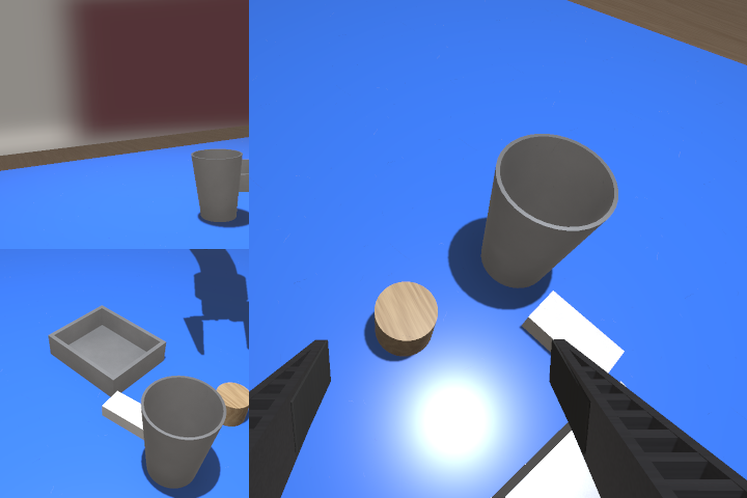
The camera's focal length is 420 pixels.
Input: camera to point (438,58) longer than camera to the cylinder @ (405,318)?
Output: yes
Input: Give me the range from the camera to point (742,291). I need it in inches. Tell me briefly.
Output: Approximately 17.3 in.
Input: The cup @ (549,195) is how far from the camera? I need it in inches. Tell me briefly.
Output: Roughly 14.5 in from the viewpoint.
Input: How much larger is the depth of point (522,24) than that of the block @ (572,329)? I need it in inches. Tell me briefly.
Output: Point (522,24) sits 10.1 in further back.
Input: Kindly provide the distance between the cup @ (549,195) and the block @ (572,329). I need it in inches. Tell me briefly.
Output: ~4.4 in
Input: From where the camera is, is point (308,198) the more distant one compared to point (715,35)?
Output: no
